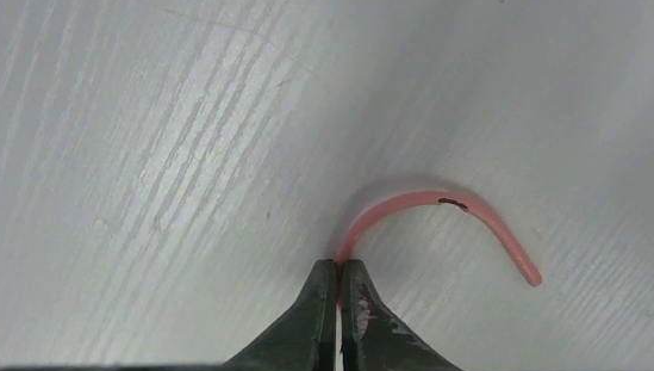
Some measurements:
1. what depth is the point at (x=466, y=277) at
About 14.9 cm.
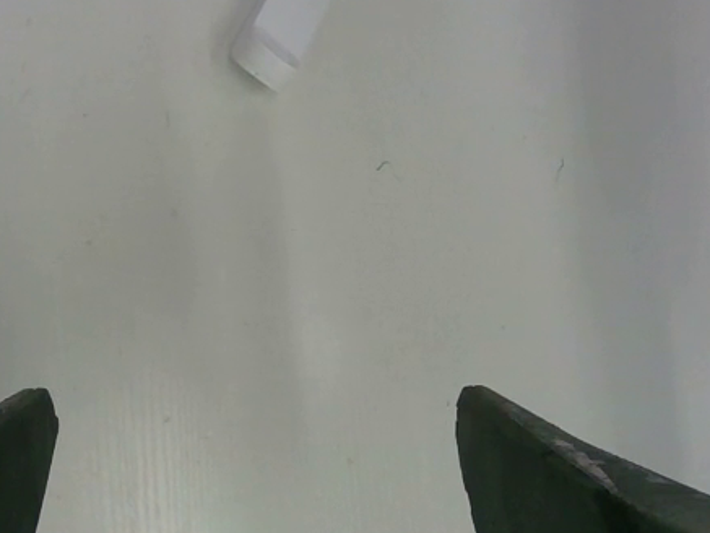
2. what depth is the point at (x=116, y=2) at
About 32.1 cm.
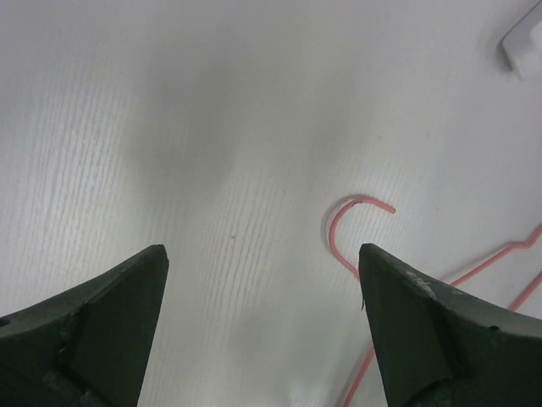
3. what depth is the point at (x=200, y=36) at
About 21.6 cm.
